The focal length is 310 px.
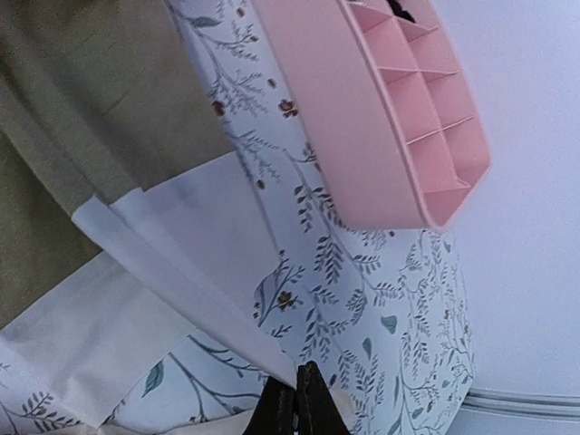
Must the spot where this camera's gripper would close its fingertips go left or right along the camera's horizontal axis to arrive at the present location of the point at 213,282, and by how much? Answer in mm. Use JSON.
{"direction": "left", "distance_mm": 46}

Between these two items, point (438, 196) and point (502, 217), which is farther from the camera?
point (502, 217)

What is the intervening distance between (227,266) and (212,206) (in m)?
0.037

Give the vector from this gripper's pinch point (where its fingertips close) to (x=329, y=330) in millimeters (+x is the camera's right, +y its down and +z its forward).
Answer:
(28, 37, 134)

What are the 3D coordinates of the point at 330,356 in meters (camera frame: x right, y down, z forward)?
(0.030, 0.111, 0.224)

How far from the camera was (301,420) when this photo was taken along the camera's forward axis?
6.5 centimetres

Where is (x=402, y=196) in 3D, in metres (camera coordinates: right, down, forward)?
(0.070, -0.012, 0.185)

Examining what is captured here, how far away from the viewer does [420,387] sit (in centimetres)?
31.0

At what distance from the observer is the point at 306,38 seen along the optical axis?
193 millimetres

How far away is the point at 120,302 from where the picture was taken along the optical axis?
0.455 feet

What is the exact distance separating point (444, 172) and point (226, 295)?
0.718 ft

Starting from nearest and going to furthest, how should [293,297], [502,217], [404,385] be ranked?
[293,297] → [404,385] → [502,217]

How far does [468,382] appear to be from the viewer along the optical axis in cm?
41.3

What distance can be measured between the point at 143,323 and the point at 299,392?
108mm

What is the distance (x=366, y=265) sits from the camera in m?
0.264

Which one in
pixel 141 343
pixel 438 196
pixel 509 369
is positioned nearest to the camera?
pixel 141 343

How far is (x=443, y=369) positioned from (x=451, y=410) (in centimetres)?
10.1

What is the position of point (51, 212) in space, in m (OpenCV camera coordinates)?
(-0.116, -0.001, 0.118)

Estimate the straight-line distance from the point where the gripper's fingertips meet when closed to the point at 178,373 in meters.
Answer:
0.095

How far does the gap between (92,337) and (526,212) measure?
448mm

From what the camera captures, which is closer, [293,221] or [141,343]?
[141,343]

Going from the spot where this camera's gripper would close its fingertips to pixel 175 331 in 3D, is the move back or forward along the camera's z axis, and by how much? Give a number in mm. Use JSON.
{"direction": "forward", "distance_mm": 62}

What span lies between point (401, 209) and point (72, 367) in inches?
8.35

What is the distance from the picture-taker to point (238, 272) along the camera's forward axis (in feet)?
0.602

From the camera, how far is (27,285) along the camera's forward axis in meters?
0.106

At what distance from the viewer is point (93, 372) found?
0.122m

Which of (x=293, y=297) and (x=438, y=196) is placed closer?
(x=293, y=297)
